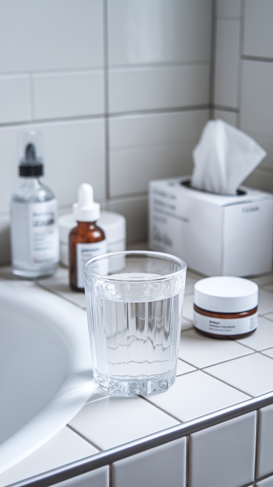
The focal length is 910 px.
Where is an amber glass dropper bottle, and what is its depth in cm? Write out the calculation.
Pixel: (84, 235)
Edges: (79, 290), (89, 185)
Apparent size = √((89 - 79)² + (290 - 185)²) = 105 px
Physical size ≈ 9.6 cm
Distance = focal length × physical size / apparent size = 910 × 9.6 / 105 = 83.2 cm
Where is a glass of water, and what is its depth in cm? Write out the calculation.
Pixel: (134, 320)
Edges: (134, 394), (135, 251)
Apparent size = √((135 - 134)² + (394 - 251)²) = 143 px
Physical size ≈ 10.5 cm
Distance = focal length × physical size / apparent size = 910 × 10.5 / 143 = 66.8 cm
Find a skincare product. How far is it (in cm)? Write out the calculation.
Pixel: (34, 215)
Edges: (31, 131), (35, 277)
Apparent size = √((35 - 31)² + (277 - 131)²) = 146 px
Physical size ≈ 13.9 cm
Distance = focal length × physical size / apparent size = 910 × 13.9 / 146 = 86.6 cm
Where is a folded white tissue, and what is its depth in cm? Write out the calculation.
Pixel: (224, 157)
Edges: (204, 190), (241, 130)
Apparent size = √((241 - 204)² + (190 - 130)²) = 70 px
Physical size ≈ 6.8 cm
Distance = focal length × physical size / apparent size = 910 × 6.8 / 70 = 88.4 cm
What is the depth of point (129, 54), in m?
0.94
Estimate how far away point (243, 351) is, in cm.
73.3
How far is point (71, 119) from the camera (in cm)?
92.6
